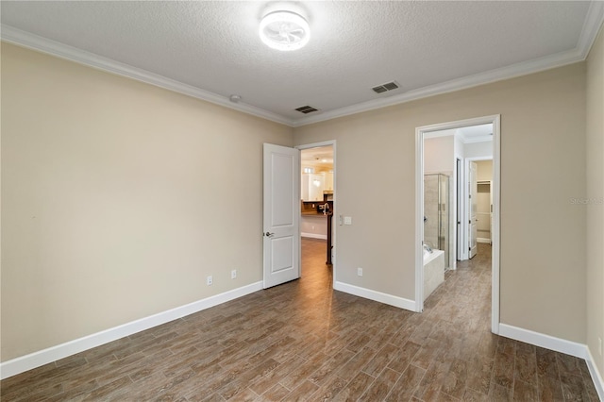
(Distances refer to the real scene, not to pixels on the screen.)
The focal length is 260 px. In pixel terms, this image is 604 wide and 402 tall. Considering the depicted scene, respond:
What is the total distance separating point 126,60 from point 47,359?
2.88 m

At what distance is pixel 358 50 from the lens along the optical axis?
7.98 feet

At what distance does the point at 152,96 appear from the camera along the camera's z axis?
3.00 meters

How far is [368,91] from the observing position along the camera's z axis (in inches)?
132

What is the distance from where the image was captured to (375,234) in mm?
3768

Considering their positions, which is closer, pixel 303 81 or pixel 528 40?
pixel 528 40

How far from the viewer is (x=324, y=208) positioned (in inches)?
413

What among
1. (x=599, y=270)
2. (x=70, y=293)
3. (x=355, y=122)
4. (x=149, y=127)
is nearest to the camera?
(x=599, y=270)

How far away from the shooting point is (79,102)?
8.25 feet

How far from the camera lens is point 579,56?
2.37m

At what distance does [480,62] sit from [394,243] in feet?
7.40

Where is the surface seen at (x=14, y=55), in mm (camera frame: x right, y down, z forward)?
(-2413, -1224, 2197)

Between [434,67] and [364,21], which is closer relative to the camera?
[364,21]

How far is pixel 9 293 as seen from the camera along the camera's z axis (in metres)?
2.17

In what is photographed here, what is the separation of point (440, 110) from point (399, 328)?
104 inches

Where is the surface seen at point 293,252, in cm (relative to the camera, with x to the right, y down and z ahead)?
(-14, 92, 469)

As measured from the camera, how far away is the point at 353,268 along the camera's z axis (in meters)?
4.00

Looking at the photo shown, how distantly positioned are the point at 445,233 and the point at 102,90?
5870 mm

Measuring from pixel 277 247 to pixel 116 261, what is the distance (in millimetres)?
2272

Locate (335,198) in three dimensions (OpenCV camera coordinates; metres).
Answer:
(0.54, -0.04, 4.21)

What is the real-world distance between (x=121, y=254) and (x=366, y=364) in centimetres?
268

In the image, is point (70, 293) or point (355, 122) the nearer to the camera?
point (70, 293)

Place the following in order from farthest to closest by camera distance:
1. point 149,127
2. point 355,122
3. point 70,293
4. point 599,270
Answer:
point 355,122 > point 149,127 > point 70,293 > point 599,270
